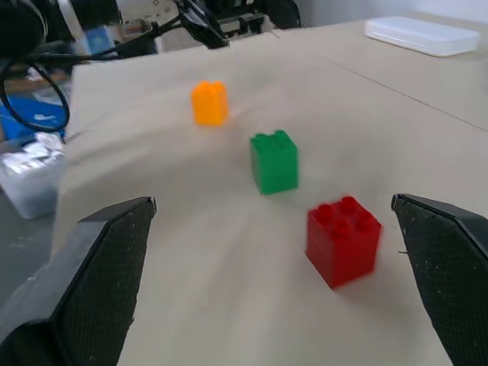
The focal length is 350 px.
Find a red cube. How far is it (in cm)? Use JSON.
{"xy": [344, 232], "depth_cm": 18.2}
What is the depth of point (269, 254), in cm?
22.6
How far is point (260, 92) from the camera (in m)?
0.46
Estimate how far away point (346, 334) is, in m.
0.17
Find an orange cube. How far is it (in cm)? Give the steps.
Location: (209, 103)
Edge pixels: (209, 83), (209, 125)
Size in the image = 125 − 83 = 42 px
Actual size ≈ 4.5 cm
Depth = focal length × actual size ÷ size in the image = 350 × 4.5 ÷ 42 = 37.5 cm
